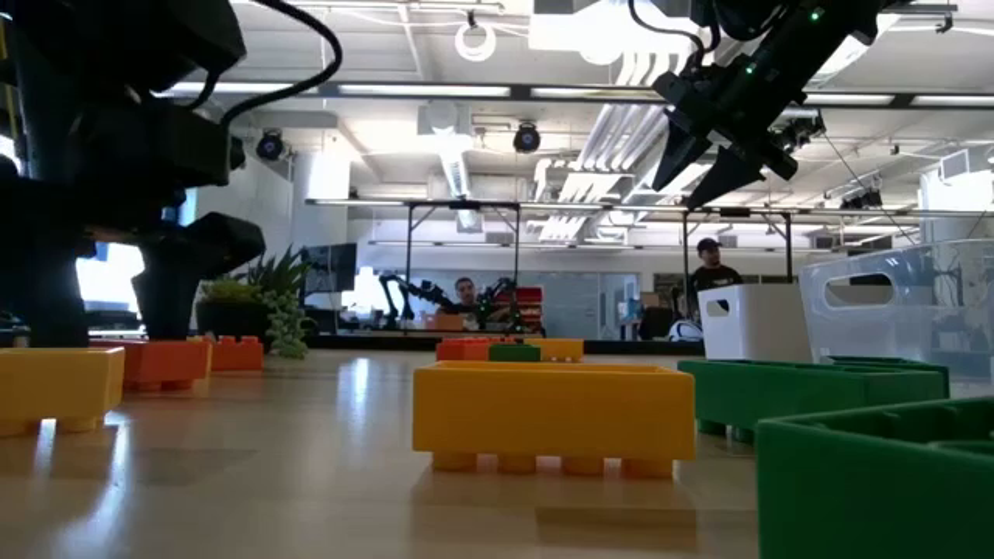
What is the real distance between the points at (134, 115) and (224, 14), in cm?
8.8
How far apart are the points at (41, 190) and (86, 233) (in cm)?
4.0
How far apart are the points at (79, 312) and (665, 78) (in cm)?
45.9
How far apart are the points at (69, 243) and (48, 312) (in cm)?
3.5
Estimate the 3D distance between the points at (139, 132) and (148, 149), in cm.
1.2
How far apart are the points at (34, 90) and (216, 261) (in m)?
0.127
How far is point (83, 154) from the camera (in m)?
0.258
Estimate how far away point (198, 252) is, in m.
0.309
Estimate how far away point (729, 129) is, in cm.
47.9
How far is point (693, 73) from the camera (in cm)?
50.2
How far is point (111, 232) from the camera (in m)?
0.286
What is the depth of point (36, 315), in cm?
24.4
